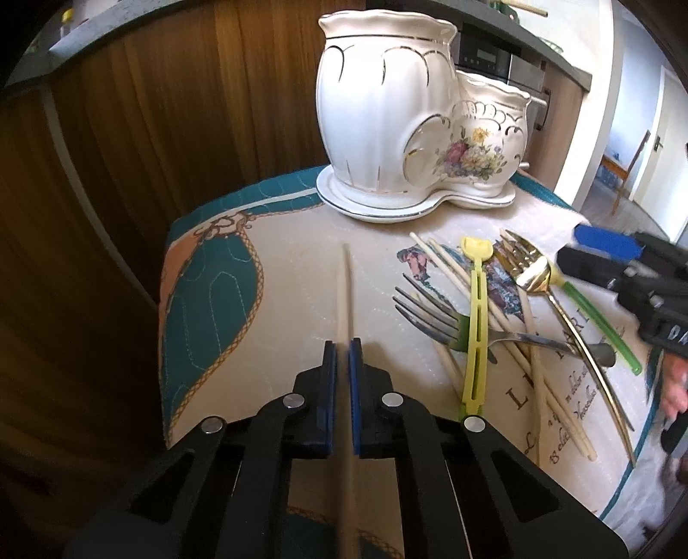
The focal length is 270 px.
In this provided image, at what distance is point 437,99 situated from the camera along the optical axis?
0.114 m

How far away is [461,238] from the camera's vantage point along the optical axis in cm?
18.8

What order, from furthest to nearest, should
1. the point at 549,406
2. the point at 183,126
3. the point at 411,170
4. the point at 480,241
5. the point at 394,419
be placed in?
1. the point at 183,126
2. the point at 480,241
3. the point at 411,170
4. the point at 549,406
5. the point at 394,419

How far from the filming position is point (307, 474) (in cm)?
9.2

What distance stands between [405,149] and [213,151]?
30.7 cm

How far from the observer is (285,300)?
15.2 centimetres

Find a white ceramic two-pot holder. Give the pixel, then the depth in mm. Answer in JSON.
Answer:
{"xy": [413, 112], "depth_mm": 118}

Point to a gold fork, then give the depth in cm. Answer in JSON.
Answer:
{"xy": [531, 266], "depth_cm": 15.5}

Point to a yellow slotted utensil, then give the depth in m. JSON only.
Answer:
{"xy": [477, 309], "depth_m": 0.131}

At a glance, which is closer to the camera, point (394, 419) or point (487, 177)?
point (394, 419)

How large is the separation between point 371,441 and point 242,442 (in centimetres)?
3.7

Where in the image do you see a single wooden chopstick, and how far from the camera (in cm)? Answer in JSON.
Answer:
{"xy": [345, 292], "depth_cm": 15.6}

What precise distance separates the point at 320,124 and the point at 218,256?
0.376 ft

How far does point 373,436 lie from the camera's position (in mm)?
64

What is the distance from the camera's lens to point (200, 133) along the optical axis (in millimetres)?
285

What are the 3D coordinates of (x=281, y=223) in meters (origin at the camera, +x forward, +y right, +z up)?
(0.195, -0.048, 0.046)

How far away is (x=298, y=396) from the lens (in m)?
0.079

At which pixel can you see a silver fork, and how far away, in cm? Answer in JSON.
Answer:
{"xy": [430, 320], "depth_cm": 14.4}

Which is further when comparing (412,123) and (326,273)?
(326,273)

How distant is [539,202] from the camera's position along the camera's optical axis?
23.2cm

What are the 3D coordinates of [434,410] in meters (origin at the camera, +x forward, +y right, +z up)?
(0.111, 0.043, -0.060)

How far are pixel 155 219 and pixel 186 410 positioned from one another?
0.357 metres
